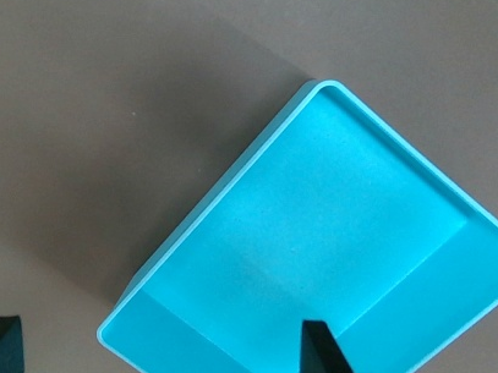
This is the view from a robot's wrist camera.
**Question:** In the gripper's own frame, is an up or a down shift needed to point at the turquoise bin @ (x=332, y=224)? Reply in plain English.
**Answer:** It's down in the gripper's frame.

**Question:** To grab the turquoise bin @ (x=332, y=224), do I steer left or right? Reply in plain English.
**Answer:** That's right.

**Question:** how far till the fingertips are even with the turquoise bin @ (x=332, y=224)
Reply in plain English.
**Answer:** It's 32.5 cm.

